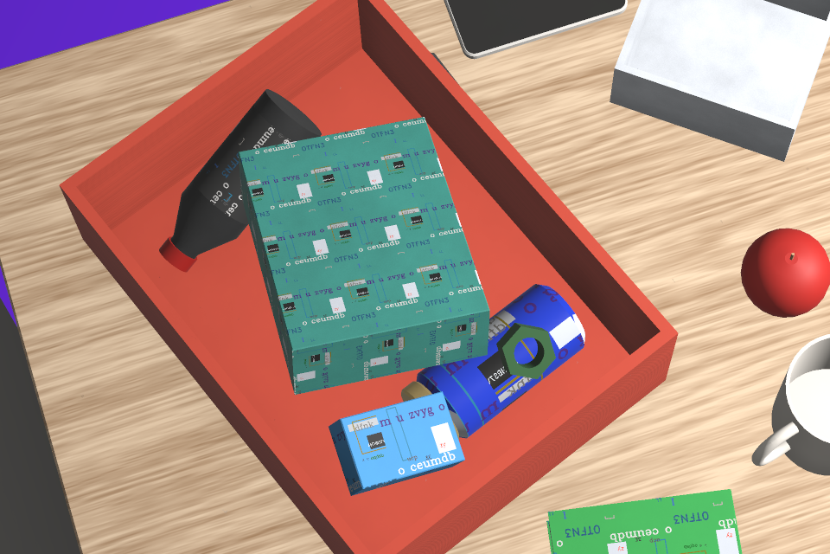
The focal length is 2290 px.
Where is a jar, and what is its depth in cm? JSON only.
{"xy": [487, 375], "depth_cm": 180.6}
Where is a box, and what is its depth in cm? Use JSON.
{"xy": [396, 443], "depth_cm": 175.0}
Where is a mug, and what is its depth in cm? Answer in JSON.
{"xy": [802, 412], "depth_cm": 185.4}
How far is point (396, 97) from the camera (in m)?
1.959
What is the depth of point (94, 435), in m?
1.865
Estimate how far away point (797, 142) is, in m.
1.940
